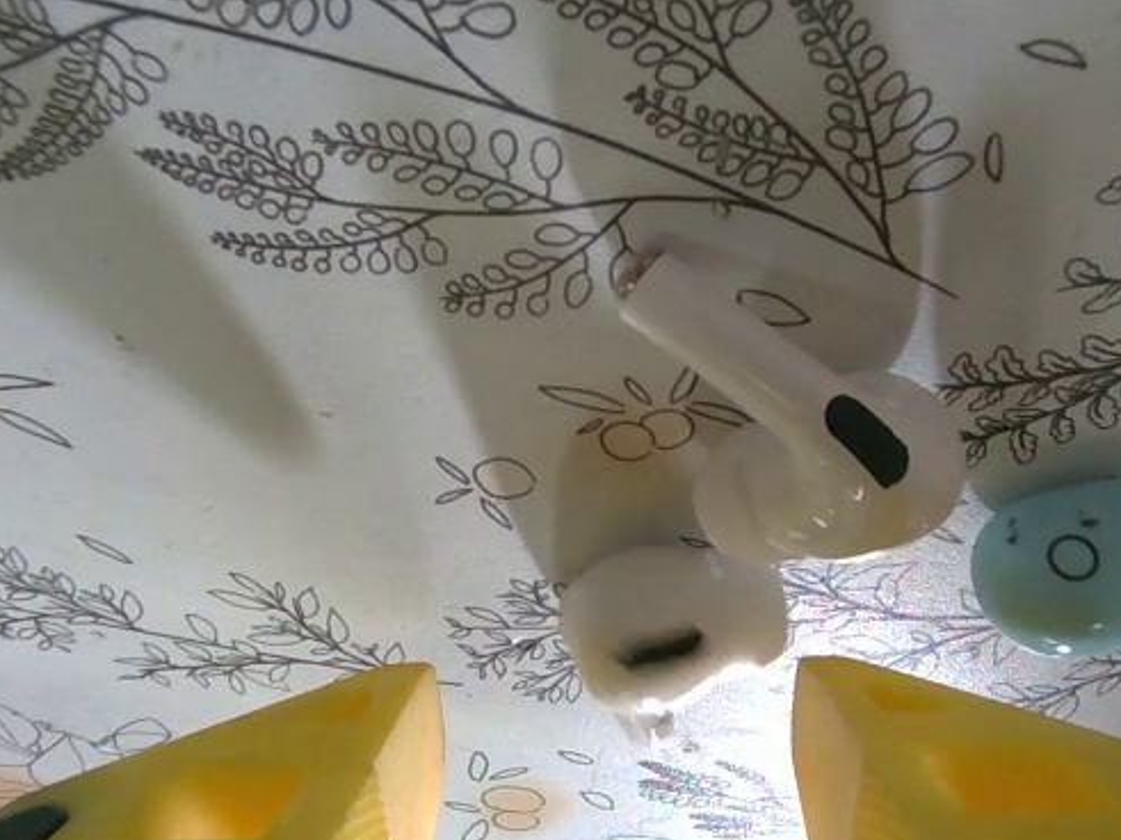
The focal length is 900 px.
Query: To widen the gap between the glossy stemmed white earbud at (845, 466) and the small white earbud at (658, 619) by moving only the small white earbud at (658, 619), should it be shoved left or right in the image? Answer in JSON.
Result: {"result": "left"}
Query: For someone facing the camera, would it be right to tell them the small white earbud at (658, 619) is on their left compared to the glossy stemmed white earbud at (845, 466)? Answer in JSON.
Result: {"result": "no"}
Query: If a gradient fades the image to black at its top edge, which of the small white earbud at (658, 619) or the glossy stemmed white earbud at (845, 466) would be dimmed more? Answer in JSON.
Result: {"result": "the glossy stemmed white earbud"}
